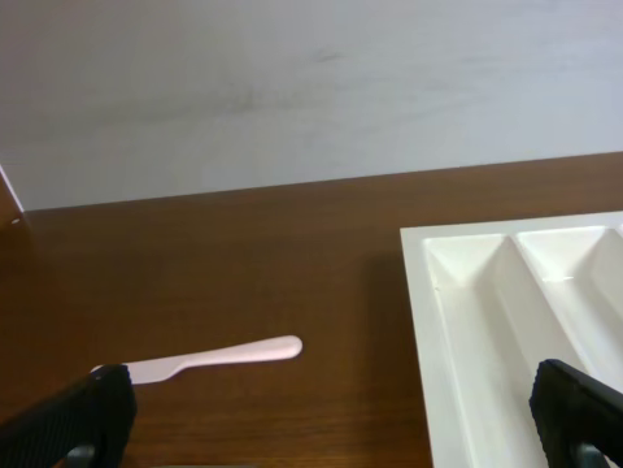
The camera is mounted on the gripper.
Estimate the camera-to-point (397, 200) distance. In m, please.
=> 0.523 metres
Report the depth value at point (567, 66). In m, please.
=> 0.512 metres
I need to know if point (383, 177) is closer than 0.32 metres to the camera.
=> no
